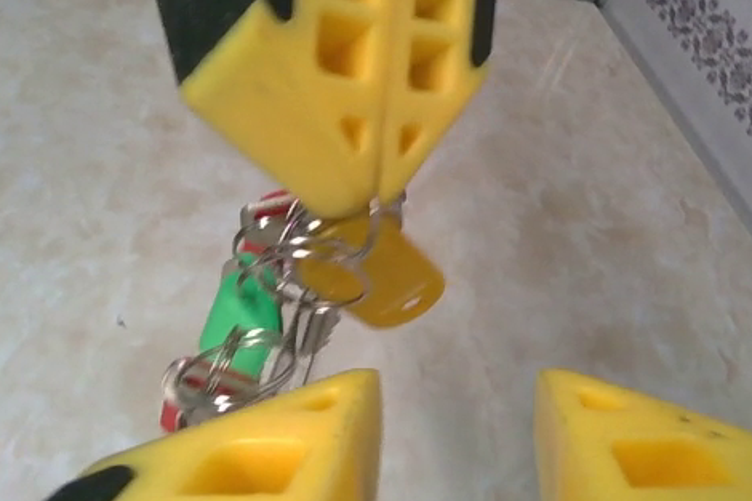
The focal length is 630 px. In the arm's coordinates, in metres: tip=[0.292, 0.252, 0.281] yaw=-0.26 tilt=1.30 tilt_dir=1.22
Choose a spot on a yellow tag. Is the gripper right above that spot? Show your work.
Yellow tag: pixel (388, 279)
Where the gripper would land: below the picture
Offset right in the picture ≈ -0.008 m
Offset up in the picture ≈ 0.038 m
Picture right, in the arm's axes = (cos(yaw), sin(yaw)) = (cos(-0.26), sin(-0.26)) = (0.966, -0.257)
Picture up, in the arm's axes = (-sin(yaw), cos(yaw)) = (0.257, 0.966)
Move = offset right × picture right + offset up × picture up = -0.008 × (0.966, -0.257) + 0.038 × (0.257, 0.966) = (0.002, 0.039) m
New position = tip + move = (0.292, 0.252) + (0.002, 0.039) = (0.294, 0.291) m
Distance to move = √(0.002² + 0.039²) = 0.039 m
Lined up (within 0.02 m)? 0.039 ≥ 0.02, so no
